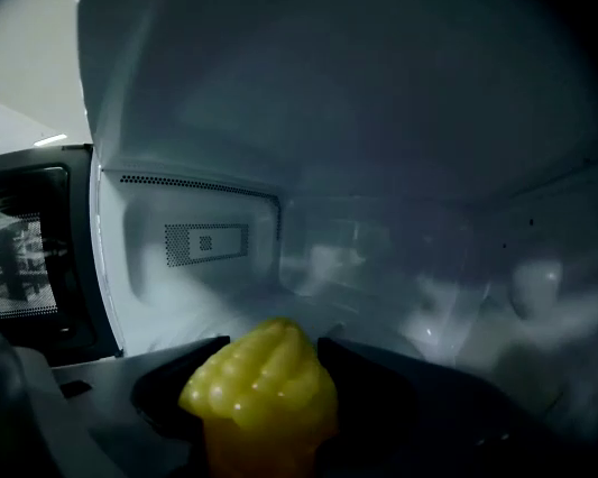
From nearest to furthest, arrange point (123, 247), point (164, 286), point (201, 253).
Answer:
1. point (123, 247)
2. point (164, 286)
3. point (201, 253)

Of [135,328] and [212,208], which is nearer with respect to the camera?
[135,328]

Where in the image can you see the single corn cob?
(260, 410)

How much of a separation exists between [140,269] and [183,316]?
0.080 metres

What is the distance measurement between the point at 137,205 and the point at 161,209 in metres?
0.026

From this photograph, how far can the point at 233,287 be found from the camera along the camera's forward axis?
0.824ft

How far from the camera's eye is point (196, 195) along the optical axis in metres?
0.183

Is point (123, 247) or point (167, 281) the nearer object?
point (123, 247)

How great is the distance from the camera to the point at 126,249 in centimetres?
11.8

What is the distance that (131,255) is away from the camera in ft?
0.406

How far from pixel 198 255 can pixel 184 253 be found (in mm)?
20

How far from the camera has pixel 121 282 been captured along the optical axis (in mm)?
114

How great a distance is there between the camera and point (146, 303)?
0.136m

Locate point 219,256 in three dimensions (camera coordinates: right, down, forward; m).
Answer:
(-0.115, 0.025, 0.227)

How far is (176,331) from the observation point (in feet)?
0.495

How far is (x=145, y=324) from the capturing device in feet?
0.424

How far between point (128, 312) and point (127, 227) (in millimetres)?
92

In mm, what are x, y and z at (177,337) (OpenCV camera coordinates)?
(-136, 112, 145)
